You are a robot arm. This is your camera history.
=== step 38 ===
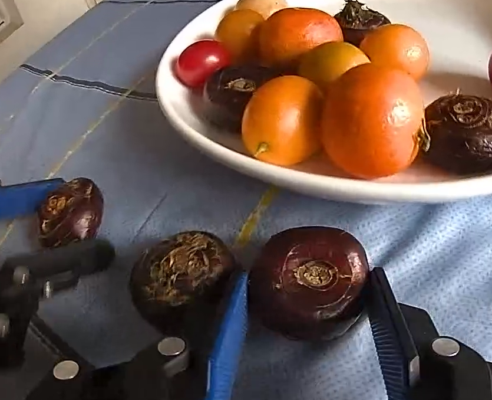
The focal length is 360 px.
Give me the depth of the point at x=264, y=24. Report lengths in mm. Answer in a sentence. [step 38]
Relative to the camera, the point at x=264, y=24 sits at a depth of 186 mm.
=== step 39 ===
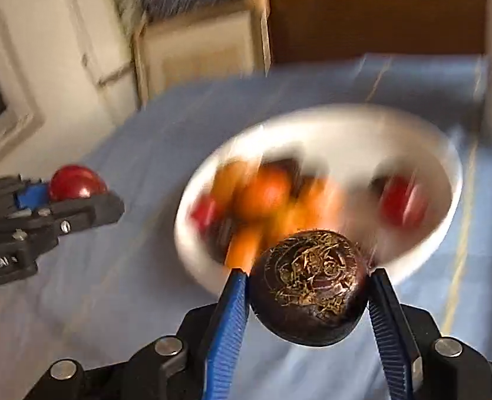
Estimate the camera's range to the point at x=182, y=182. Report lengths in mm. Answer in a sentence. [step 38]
The z-distance from the camera to the point at x=182, y=182 is 186 mm.
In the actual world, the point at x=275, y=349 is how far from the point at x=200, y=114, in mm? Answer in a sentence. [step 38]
The point at x=275, y=349 and the point at x=200, y=114 are 117 mm apart.
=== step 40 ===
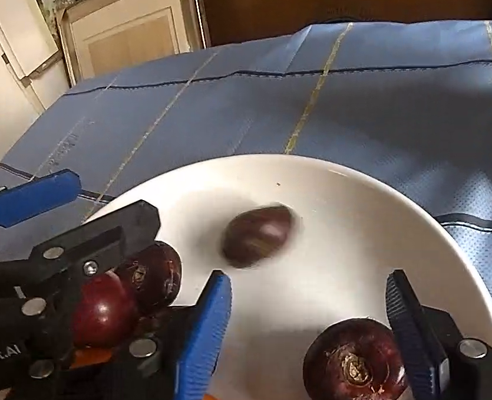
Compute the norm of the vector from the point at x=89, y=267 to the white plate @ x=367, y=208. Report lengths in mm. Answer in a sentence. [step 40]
The distance from the point at x=89, y=267 to the white plate @ x=367, y=208 is 126 mm.
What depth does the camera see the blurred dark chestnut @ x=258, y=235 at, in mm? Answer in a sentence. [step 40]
Looking through the camera, the blurred dark chestnut @ x=258, y=235 is about 180 mm away.
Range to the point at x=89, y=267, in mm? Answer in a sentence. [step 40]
The point at x=89, y=267 appears at a camera distance of 116 mm.
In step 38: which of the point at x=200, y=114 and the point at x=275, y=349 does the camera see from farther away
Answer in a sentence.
Of the point at x=200, y=114 and the point at x=275, y=349, the one with the larger depth is the point at x=200, y=114.
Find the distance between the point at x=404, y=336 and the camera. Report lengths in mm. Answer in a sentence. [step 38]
From the lens, the point at x=404, y=336 is about 75 mm away.
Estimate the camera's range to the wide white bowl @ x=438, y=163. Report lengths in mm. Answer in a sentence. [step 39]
From the lens, the wide white bowl @ x=438, y=163 is about 300 mm away.
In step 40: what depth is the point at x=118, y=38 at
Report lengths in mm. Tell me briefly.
The point at x=118, y=38 is at a depth of 1086 mm.
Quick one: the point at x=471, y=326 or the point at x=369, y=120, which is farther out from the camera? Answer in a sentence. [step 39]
As for the point at x=369, y=120 and the point at x=471, y=326, the farther away is the point at x=369, y=120.
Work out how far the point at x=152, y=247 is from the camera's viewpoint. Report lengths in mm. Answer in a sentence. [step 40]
The camera sees the point at x=152, y=247 at a depth of 197 mm.
